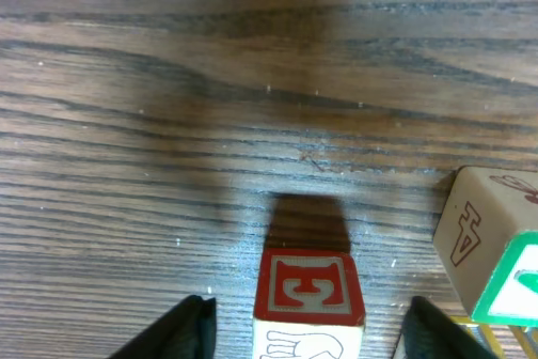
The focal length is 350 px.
Question: to point at the elephant drawing at pixel (302, 353) how must the gripper move in left right and up down
Use m.
Answer: 0.002 metres right, 0.008 metres down

Question: Estimate the vertical offset, in the end effector's frame, from the end-effector axis to the elephant cube at pixel (310, 311). Use m.
Answer: 0.003 metres up

Question: L/R offset to the elephant cube at pixel (310, 311) from the tips (m)?
Answer: 0.004 metres right

